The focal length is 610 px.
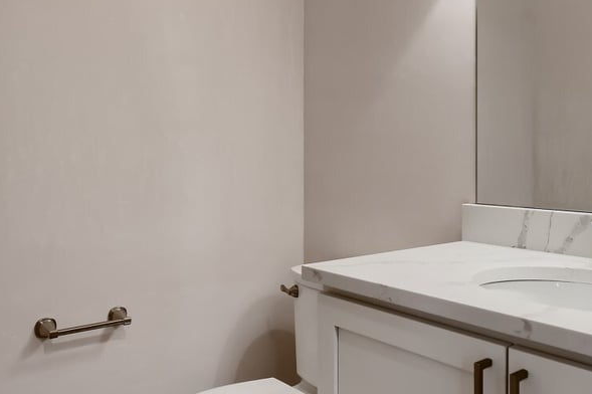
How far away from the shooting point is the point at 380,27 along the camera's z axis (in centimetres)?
179

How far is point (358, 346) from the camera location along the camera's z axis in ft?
3.56

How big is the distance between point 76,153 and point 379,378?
1.08m

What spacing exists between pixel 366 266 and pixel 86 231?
36.0 inches

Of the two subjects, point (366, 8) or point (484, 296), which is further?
point (366, 8)

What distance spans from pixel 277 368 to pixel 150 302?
55cm

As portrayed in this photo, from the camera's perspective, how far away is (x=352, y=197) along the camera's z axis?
1.94 metres

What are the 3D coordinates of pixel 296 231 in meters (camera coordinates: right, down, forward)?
(0.01, 0.12, 2.16)

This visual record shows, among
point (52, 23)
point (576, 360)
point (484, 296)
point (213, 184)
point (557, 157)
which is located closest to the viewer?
point (576, 360)

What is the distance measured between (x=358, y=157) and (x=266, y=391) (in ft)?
2.40

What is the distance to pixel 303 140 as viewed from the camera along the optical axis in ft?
7.02

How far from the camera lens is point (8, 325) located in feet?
5.42

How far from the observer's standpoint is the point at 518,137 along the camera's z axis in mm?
1426

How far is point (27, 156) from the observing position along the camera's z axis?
1.64 metres

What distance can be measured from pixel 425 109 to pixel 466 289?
31.9 inches

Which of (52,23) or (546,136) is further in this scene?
(52,23)

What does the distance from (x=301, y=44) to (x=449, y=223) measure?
0.88 m

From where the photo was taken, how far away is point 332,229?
6.69 ft

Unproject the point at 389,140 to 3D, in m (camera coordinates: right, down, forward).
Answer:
(0.28, -0.17, 1.79)

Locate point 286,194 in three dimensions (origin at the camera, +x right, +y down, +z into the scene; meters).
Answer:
(-0.02, -0.01, 2.12)

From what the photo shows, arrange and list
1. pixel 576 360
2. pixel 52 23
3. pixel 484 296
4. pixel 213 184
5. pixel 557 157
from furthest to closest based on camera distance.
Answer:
pixel 213 184, pixel 52 23, pixel 557 157, pixel 484 296, pixel 576 360

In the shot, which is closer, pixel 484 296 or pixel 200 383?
pixel 484 296

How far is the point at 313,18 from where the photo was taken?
6.79ft
